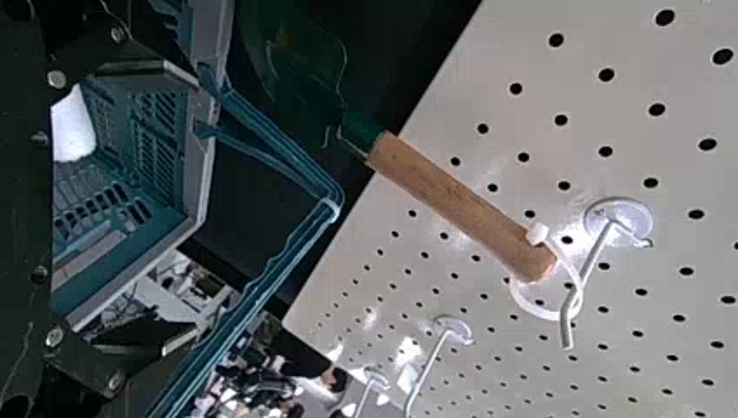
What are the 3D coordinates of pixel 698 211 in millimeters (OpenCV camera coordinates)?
(173, 2, 196)

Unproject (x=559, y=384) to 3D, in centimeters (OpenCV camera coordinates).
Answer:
(16.5, 15.4, 32.5)

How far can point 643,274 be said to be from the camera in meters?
0.229

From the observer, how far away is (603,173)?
20.4 centimetres

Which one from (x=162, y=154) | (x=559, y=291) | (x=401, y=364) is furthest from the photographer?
(x=401, y=364)

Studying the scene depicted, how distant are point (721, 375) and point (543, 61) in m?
0.244

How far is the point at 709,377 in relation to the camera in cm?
25.4

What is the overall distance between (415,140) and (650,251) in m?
0.154

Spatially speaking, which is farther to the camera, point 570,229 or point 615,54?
point 570,229

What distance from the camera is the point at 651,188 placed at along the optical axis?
0.651 ft

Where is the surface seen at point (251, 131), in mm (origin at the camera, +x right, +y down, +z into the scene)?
(-83, -54, 264)

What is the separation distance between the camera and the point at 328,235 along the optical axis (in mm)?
351

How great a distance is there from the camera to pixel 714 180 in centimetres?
18.4

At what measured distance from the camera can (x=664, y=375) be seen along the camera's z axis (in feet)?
0.883

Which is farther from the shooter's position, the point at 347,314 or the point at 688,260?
the point at 347,314

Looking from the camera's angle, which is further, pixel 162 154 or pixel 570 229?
pixel 162 154

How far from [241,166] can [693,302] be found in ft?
1.147

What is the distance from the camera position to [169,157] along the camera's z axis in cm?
31.5

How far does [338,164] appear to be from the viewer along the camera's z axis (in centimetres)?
29.6

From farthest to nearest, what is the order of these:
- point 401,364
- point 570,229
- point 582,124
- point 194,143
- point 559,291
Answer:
1. point 401,364
2. point 194,143
3. point 559,291
4. point 570,229
5. point 582,124

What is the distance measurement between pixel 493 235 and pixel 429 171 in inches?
1.49

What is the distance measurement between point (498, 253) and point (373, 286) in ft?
0.701

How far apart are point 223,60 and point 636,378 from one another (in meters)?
0.371
